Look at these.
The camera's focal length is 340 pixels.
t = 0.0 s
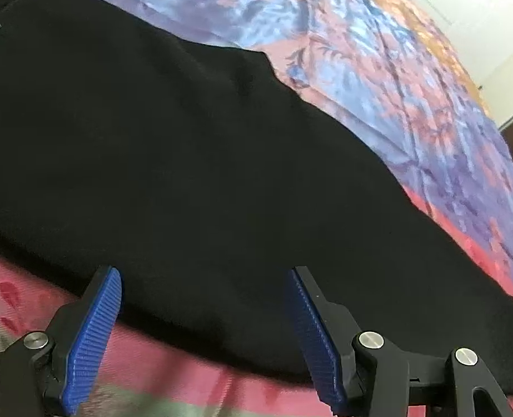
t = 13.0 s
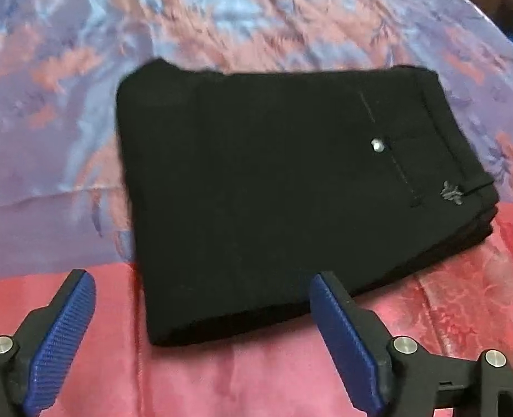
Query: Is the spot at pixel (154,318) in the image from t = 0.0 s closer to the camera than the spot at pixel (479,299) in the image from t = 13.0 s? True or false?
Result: True
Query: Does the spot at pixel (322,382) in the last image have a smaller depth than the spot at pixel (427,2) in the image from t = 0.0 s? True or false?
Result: True
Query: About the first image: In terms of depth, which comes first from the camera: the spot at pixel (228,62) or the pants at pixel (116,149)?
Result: The pants at pixel (116,149)
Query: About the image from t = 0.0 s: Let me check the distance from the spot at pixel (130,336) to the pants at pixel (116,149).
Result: Approximately 10.4cm
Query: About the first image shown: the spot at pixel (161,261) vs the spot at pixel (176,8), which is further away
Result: The spot at pixel (176,8)
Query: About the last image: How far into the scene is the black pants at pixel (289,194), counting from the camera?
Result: Approximately 22.4cm
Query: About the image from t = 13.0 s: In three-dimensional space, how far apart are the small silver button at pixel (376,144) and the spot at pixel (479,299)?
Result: Approximately 16.3cm
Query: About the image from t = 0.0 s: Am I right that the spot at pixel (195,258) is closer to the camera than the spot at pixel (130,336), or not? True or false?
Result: False
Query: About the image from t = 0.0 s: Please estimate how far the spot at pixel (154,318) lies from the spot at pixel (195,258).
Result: Approximately 4.0cm
